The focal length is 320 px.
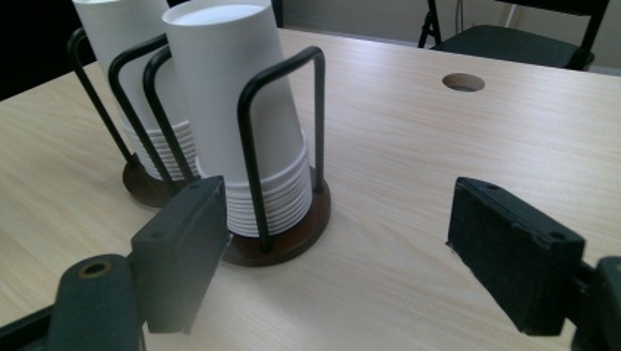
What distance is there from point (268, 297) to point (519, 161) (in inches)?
9.63

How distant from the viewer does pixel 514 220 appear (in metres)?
0.074

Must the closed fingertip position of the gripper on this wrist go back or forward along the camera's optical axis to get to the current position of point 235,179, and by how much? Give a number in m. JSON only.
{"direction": "forward", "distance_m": 0.080}

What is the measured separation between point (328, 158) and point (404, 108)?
0.392ft

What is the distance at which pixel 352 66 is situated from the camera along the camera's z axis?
444 millimetres

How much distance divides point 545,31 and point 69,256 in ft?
5.325

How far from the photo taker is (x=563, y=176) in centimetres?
26.5

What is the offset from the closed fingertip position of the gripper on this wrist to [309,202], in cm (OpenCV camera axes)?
(-0.9, 1.4, 12.6)

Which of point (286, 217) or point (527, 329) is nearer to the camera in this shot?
point (527, 329)

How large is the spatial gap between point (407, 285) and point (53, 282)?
0.802ft

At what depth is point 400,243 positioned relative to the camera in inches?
8.95

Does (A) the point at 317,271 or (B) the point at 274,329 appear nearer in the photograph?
(B) the point at 274,329

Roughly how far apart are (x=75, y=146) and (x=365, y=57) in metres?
0.384

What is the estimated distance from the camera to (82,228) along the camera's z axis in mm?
259

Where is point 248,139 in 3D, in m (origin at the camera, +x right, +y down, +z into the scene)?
(-0.031, -0.018, 0.159)

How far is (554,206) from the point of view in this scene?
0.796ft

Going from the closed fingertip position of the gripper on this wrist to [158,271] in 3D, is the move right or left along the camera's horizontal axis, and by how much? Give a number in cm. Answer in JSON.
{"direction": "left", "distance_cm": 3.8}

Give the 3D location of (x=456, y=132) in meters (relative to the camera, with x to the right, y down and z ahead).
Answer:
(0.147, -0.043, 0.319)

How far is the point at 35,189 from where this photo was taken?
0.299m

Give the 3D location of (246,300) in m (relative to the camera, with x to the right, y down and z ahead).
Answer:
(-0.040, 0.080, 0.202)

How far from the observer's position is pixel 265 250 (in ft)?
0.705

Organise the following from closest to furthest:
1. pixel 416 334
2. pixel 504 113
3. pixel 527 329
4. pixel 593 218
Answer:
pixel 527 329
pixel 416 334
pixel 593 218
pixel 504 113

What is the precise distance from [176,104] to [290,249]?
136mm

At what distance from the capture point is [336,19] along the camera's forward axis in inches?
65.98

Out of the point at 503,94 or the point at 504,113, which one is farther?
the point at 503,94

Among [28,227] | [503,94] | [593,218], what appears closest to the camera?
[593,218]

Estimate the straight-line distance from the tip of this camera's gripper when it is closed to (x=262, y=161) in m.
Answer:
0.083
